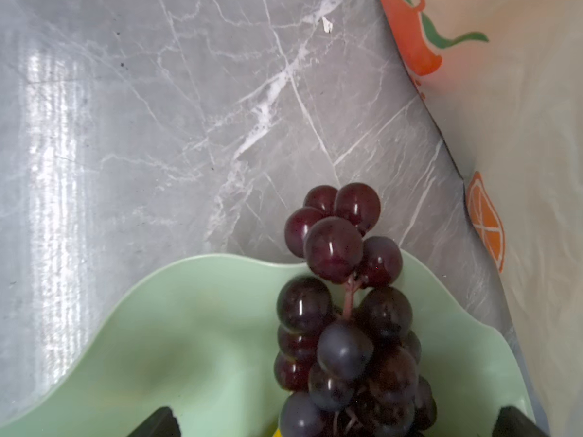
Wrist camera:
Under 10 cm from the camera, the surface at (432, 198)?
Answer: no
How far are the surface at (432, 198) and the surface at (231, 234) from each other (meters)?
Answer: 0.122 m
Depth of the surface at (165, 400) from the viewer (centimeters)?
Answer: Maybe 14.7 cm.
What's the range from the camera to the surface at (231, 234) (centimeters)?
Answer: I'd estimate 17.4 cm.
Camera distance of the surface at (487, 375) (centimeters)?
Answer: Somewhere near 13.3 cm.
